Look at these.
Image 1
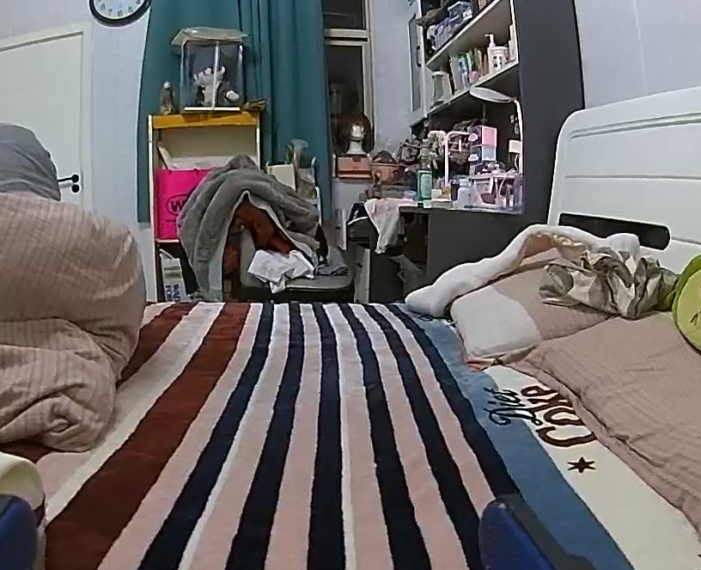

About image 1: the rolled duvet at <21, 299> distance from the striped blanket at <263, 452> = 393 millimeters
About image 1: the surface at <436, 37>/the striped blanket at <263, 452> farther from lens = the surface at <436, 37>
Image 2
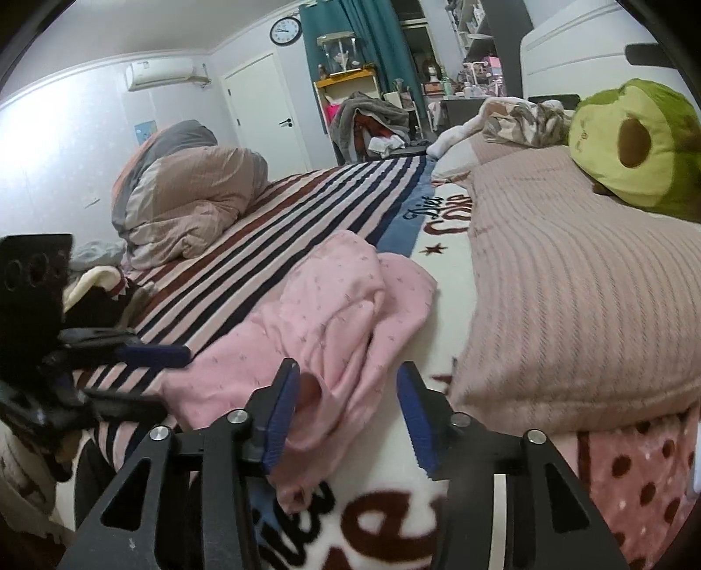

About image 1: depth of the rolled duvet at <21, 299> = 618 millimeters
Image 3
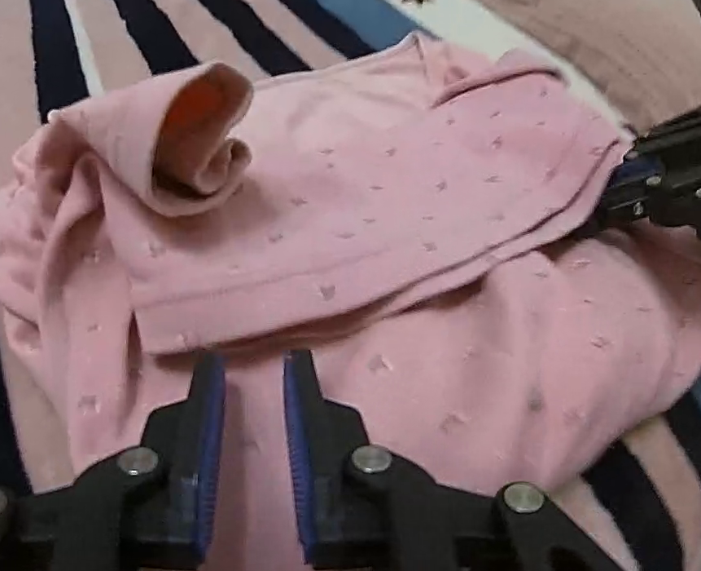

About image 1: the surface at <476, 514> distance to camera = 487 millimeters
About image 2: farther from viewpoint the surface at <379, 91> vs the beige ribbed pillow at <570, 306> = the surface at <379, 91>
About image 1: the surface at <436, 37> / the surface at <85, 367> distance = 2522 millimeters
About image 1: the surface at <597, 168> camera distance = 1385 millimeters
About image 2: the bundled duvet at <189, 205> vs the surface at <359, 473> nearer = the surface at <359, 473>
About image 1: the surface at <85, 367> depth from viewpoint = 626 millimeters
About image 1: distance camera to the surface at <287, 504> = 492 millimeters
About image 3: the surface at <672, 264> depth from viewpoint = 203 millimeters
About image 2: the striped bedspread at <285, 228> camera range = 658 millimeters
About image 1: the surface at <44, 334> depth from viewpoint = 638 millimeters
